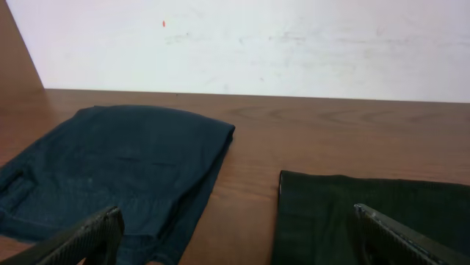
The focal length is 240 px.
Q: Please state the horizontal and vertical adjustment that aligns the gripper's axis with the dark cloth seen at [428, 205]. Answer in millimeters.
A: Right: 243 millimeters and down: 142 millimeters
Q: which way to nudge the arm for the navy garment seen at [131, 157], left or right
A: Left
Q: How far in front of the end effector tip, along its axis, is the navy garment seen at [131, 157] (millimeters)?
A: 198 millimeters
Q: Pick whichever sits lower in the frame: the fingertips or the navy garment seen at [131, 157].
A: The fingertips
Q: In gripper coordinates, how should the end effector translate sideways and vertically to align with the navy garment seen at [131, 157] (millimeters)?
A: Left: 141 millimeters and down: 97 millimeters
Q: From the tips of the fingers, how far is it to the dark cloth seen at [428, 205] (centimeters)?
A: 32.3 centimeters
